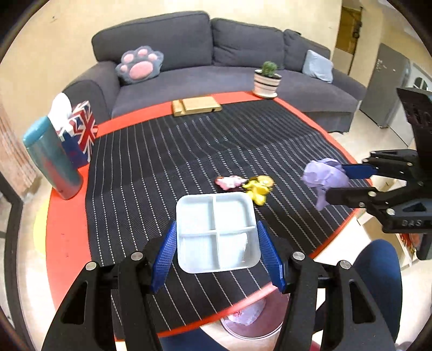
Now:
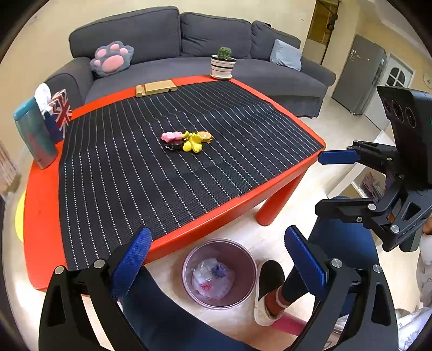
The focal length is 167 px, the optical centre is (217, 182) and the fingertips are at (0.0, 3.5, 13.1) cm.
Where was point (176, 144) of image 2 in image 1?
[235, 192]
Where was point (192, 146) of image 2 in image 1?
[255, 198]
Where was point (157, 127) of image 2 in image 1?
[207, 163]
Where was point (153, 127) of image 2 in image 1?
[203, 163]
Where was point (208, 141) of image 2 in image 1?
[269, 189]
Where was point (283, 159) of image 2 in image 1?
[340, 208]
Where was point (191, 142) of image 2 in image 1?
[254, 193]
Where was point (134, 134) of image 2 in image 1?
[179, 170]
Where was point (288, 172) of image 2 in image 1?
[344, 223]
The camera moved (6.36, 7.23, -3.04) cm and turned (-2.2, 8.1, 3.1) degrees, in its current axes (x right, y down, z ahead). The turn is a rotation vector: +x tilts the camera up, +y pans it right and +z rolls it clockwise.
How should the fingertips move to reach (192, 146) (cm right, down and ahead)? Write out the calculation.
Same point in image 1: (255, 198)
Lens distortion: small
Corrected for the turn = (255, 198) rotated by (2.2, -8.1, -3.1) degrees = (231, 190)
Disparity in y = 190 - 146 = 44 px
Pixels from centre = 190 - 182 = 8 px
Depth = (focal length * move down - pixels from centre * move ahead) / disparity = (167 * 7.23 - 8 * (-3.04)) / 44 = (1207.41 - (-24.32)) / 44 = 1231.73 / 44 = 28.0 cm
Right of the camera ≈ -4.4 cm
Down from the camera ≈ -6.3 cm
Offset = (right, down, depth) - fingertips = (-4.4, -6.3, 28.0) - (0.0, 3.5, 13.1) = (-4.4, -9.8, 14.9) cm
Would closing now pinch that exact spot? no
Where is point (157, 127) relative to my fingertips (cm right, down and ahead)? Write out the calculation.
Same point in image 1: (207, 163)
Lens distortion: too large to triangulate
Estimated depth ≈ 31.0 cm
Right of the camera ≈ -12.3 cm
Down from the camera ≈ -11.4 cm
Offset = (right, down, depth) - fingertips = (-12.3, -11.4, 31.0) - (0.0, 3.5, 13.1) = (-12.3, -14.9, 17.9) cm
Would closing now pinch that exact spot? no
